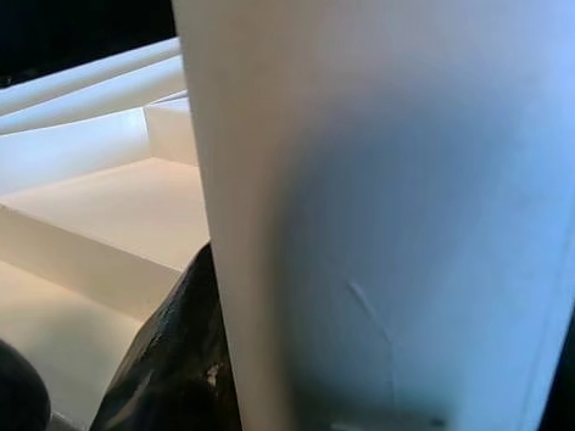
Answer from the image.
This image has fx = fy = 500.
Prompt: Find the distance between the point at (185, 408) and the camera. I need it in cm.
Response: 5.9 centimetres, roughly.

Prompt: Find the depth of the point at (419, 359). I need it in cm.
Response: The camera is 5.2 centimetres from the point at (419, 359).

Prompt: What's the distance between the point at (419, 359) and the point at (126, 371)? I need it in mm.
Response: Estimated: 36 millimetres.

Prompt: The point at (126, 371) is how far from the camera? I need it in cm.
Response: The depth is 6.4 centimetres.

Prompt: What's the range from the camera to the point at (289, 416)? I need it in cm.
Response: The depth is 6.0 centimetres.

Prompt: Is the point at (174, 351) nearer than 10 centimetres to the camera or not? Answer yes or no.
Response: Yes

